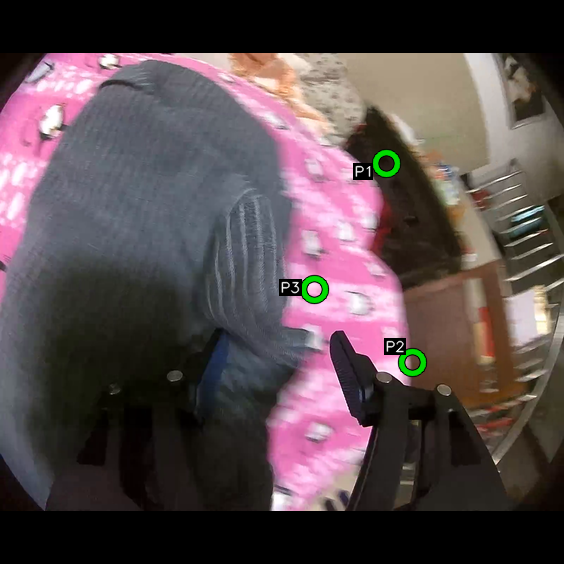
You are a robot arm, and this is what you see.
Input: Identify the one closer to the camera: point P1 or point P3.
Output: point P3
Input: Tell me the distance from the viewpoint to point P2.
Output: about 0.514 meters
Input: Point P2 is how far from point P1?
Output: about 0.844 meters
